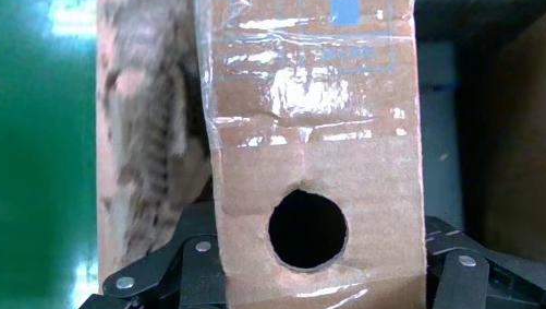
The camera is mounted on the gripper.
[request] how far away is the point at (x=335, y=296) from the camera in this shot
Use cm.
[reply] It's roughly 11.6cm from the lens.
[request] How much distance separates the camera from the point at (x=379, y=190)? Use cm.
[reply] It's 11.7cm away.
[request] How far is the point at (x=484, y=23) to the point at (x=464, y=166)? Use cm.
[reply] Somewhere around 12.8cm.
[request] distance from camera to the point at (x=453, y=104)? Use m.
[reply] Roughly 0.442m.
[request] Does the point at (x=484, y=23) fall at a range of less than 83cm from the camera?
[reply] Yes.
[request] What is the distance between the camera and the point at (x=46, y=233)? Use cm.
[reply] Approximately 40.9cm.
